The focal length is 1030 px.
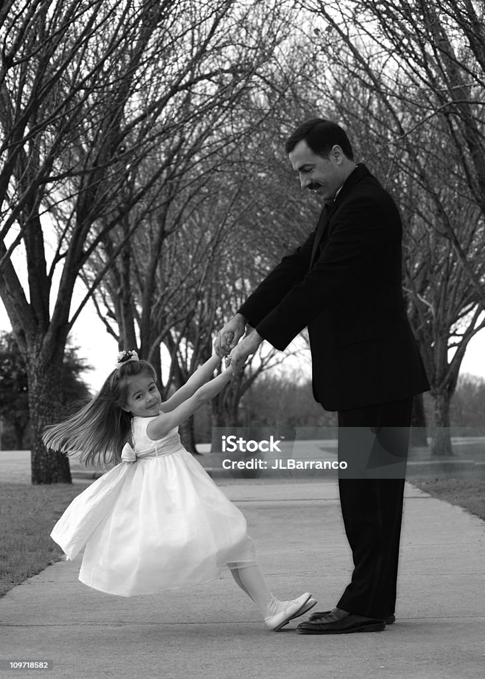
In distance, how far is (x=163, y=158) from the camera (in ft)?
54.7

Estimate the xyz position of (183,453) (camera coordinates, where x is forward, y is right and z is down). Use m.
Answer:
(4.66, -0.27, 0.52)

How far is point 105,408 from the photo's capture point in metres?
4.82

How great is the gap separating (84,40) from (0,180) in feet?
5.04

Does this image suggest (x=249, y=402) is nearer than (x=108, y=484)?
No

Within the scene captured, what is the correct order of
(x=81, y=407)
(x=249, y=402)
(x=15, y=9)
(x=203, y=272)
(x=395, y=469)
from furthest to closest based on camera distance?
(x=249, y=402), (x=203, y=272), (x=15, y=9), (x=81, y=407), (x=395, y=469)

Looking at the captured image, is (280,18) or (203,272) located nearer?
(280,18)

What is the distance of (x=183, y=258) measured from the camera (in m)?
23.7

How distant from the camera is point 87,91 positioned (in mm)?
9914

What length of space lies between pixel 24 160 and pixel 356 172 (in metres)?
8.83

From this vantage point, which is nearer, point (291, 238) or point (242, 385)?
point (291, 238)

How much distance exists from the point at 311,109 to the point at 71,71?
195 inches

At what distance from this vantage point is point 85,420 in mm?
4961

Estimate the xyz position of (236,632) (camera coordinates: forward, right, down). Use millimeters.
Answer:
(4289, -26, 1223)

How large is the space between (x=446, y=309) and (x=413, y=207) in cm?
707

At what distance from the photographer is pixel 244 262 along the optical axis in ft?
83.7

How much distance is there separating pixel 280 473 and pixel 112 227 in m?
7.34

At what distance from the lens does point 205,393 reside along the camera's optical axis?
437 centimetres

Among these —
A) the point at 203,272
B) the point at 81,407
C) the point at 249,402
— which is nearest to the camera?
the point at 81,407

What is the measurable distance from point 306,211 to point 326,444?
847 cm

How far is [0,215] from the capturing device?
36.0 ft

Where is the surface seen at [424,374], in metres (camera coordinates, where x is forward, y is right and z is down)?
(4.43, 0.78, 0.15)

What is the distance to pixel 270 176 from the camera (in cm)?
1933
